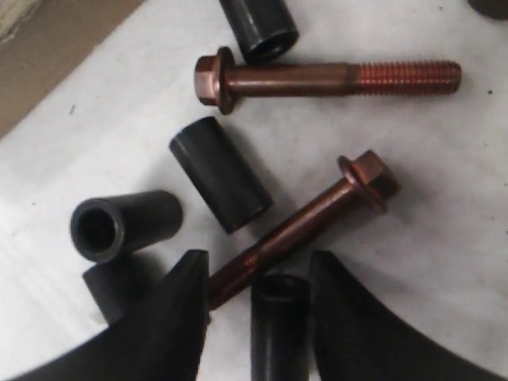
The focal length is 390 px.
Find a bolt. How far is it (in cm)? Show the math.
Position in the image: (302, 223)
Edges: (228, 262), (388, 167)
Span in the image = sqrt((388 - 228)^2 + (262 - 167)^2) = 186 px
True span ≈ 5.6 cm
Distance from the camera = focal length * true span / span in the image = 390 * 5.6 / 186 = 11.7 cm
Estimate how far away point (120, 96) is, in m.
0.134
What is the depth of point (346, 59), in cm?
11.3
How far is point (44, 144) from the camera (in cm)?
14.3
